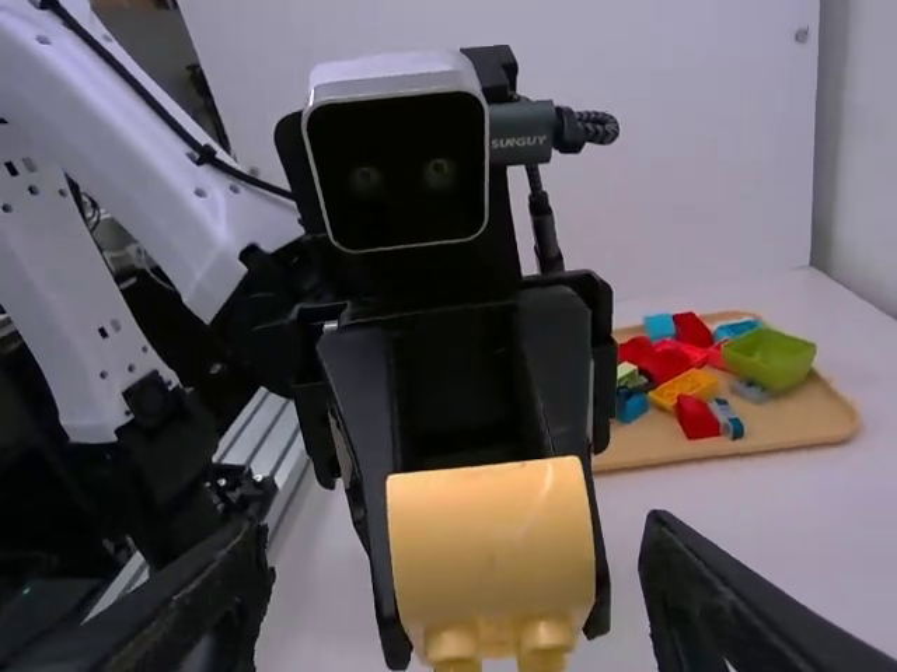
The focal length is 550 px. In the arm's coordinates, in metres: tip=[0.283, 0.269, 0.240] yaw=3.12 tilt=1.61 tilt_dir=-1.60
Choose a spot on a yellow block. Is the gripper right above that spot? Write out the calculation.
Yellow block: pixel (491, 538)
Where the gripper would land: (454, 543)
Offset right in the image ≈ 0.007 m
Offset up in the image ≈ -0.004 m
Image right, in the arm's axes = (cos(yaw), sin(yaw)) = (cos(3.12), sin(3.12)) = (-1.000, 0.022)
Image up, in the arm's axes = (-sin(yaw), cos(yaw)) = (-0.022, -1.000)
Move = offset right × image right + offset up × image up = 0.007 × (-1.000, 0.022) + (-0.004) × (-0.022, -1.000) = (-0.007, 0.004) m
Target = tip + move = (0.283, 0.269) + (-0.007, 0.004) = (0.276, 0.273) m
Distance to move = √((-0.007)² + 0.004²) = 0.008 m
Lined up (within 0.02 m)? 0.008 < 0.02, so yes
